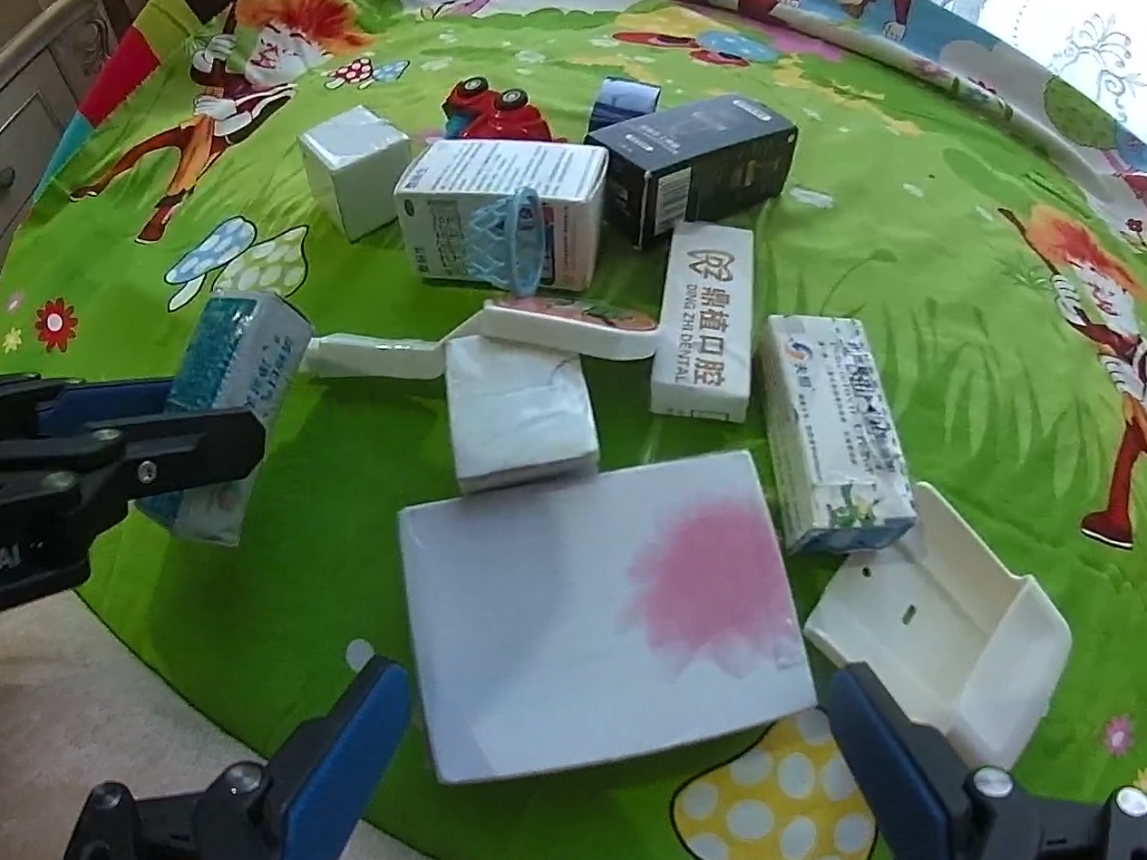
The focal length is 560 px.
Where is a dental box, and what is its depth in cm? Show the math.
Position in the image: (704, 324)
Endpoints: (660, 316), (752, 326)
Apparent size = √((752 − 660)² + (326 − 316)²) = 93 px
Real size ≈ 3.0 cm
Distance = focal length × real size / apparent size = 560 × 3.0 / 93 = 18.1 cm
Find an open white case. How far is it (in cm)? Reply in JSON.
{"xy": [939, 642], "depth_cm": 15.5}
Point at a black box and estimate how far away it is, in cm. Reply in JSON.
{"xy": [695, 161], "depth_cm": 17.1}
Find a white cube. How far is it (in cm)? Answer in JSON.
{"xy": [354, 166], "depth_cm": 16.5}
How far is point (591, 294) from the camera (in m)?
0.192
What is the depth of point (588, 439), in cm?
12.5
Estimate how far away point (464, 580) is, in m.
0.121
